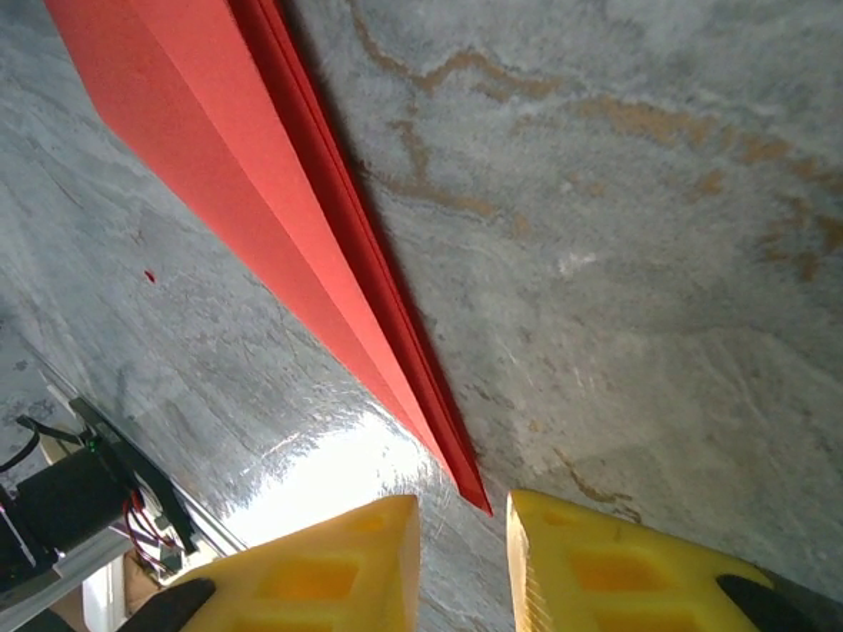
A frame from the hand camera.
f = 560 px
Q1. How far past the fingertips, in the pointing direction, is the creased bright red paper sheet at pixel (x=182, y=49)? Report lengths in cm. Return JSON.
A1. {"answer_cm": 3.8}

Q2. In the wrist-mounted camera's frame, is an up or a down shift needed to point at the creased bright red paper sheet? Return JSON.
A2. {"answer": "up"}

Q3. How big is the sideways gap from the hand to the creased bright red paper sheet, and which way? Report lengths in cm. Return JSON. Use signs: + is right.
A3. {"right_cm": -5.0}

